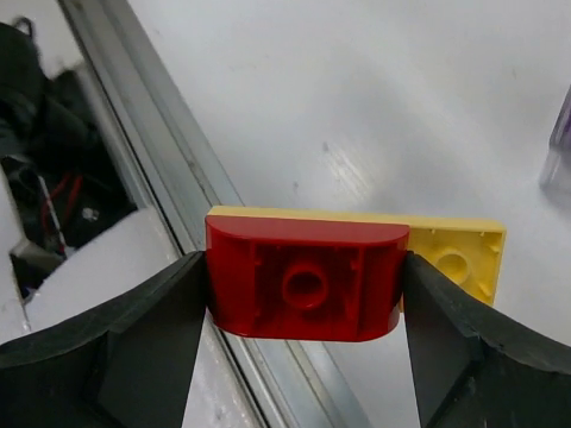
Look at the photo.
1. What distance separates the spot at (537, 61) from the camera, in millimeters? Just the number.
349
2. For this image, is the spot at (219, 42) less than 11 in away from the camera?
No
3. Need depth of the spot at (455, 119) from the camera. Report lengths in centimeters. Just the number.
35.5
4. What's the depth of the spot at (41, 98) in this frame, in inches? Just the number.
14.9
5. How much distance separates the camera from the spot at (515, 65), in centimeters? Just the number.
35.4
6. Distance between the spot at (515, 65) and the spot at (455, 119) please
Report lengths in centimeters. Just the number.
6.6
